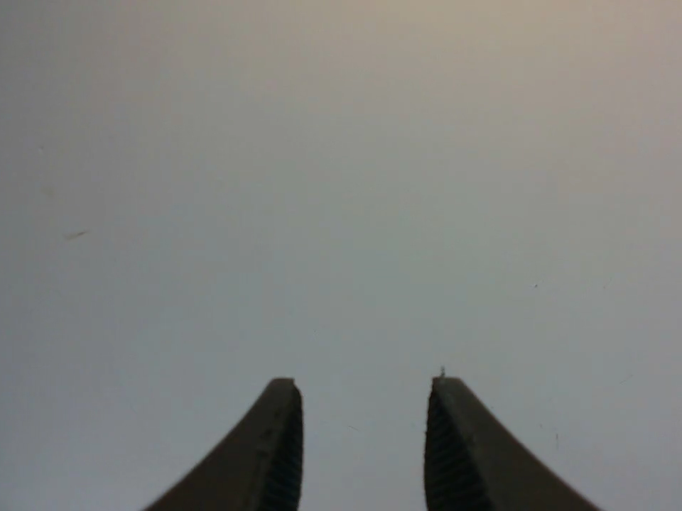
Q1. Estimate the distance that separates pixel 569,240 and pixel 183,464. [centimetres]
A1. 40.6 centimetres

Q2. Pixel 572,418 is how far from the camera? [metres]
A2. 0.569 metres

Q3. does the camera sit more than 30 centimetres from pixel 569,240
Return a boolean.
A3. true

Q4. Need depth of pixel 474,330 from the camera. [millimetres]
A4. 578 millimetres

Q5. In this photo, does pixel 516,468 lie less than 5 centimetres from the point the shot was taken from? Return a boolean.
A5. false

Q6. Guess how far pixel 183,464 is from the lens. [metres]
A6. 0.589 metres

